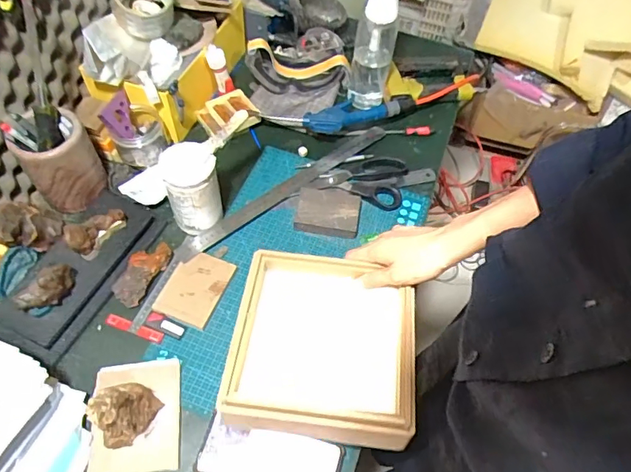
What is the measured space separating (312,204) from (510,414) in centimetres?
52.8

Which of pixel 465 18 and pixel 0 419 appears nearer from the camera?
pixel 0 419

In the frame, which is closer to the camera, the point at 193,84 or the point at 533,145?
the point at 193,84

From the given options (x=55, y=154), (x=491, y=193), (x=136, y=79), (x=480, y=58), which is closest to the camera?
(x=55, y=154)

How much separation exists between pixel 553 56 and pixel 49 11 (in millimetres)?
1385

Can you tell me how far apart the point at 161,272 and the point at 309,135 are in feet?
1.203

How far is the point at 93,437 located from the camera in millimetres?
571

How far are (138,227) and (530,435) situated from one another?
2.008ft

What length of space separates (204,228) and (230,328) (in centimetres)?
16.2

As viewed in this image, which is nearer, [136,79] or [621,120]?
[621,120]

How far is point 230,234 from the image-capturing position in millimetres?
738

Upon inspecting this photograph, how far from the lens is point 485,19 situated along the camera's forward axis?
1.509 m

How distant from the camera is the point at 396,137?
34.59 inches

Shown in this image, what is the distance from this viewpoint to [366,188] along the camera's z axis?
2.617ft

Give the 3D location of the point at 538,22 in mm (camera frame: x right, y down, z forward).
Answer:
(688, -660, 1470)

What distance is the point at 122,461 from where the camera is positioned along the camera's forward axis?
0.565 m

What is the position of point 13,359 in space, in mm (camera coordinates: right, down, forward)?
(-344, 141, 543)

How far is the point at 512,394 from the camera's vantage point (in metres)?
0.274

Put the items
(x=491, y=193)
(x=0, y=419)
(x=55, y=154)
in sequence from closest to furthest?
(x=0, y=419)
(x=55, y=154)
(x=491, y=193)

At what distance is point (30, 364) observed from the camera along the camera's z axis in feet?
1.771

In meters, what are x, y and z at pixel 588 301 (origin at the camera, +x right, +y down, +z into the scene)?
(0.131, 0.031, 0.229)

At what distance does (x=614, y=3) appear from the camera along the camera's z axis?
1.436 m

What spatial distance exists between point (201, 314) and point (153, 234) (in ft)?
0.502
